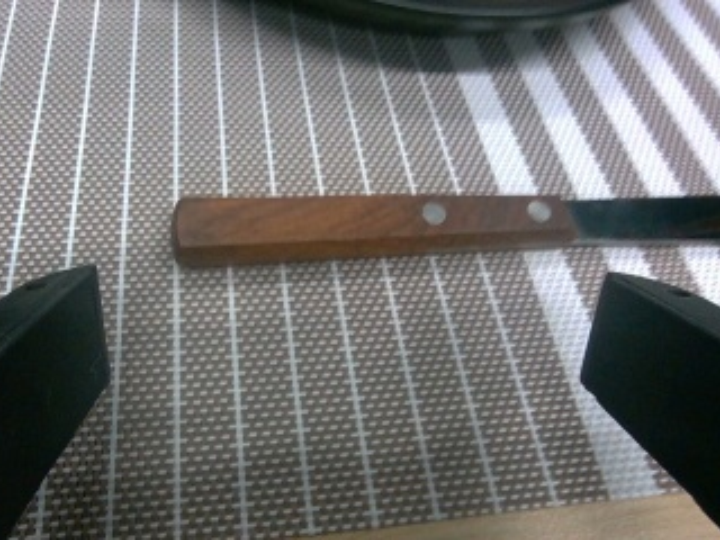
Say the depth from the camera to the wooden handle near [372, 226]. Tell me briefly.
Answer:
Around 0.116 meters.
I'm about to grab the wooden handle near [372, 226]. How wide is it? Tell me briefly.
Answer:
The wooden handle near [372, 226]: about 0.014 meters.
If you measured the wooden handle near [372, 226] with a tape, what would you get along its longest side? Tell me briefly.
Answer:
Looks like 0.101 meters.
